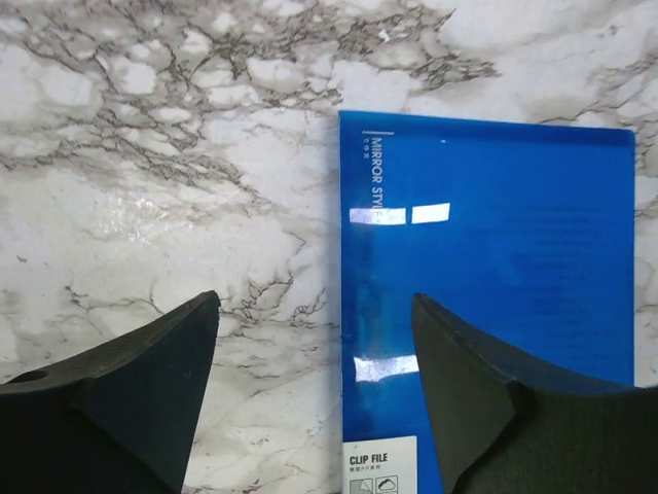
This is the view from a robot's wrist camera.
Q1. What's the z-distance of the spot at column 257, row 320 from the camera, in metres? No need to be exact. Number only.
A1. 0.28

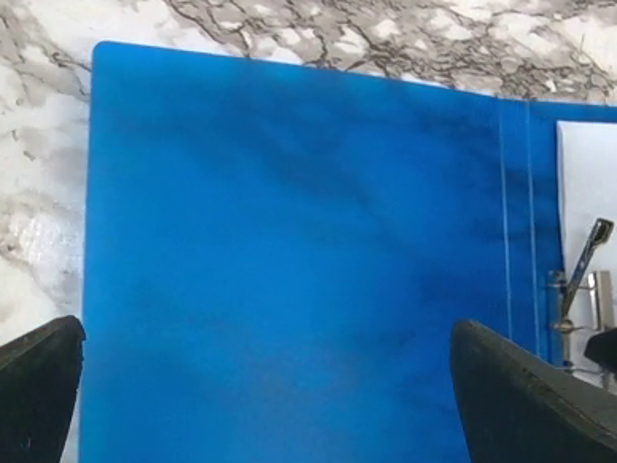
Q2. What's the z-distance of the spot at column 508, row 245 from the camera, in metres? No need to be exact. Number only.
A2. 0.37

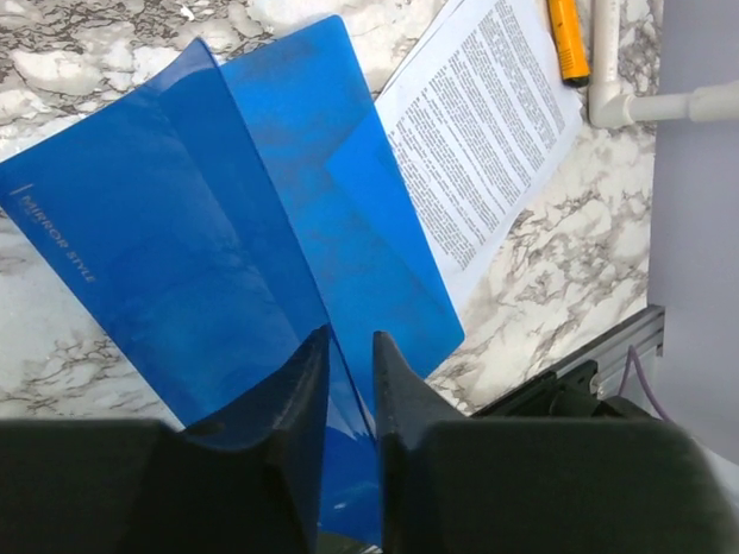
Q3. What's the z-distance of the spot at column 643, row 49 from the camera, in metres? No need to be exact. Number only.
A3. 0.61

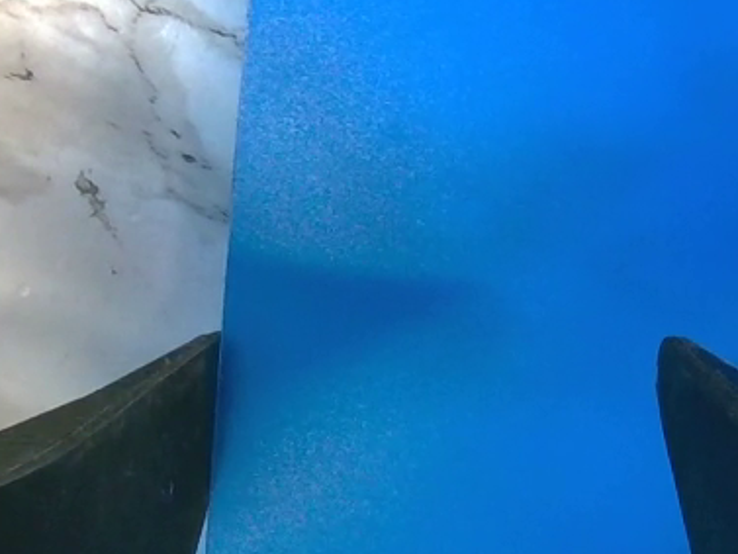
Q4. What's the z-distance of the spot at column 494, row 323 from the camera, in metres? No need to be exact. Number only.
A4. 0.21

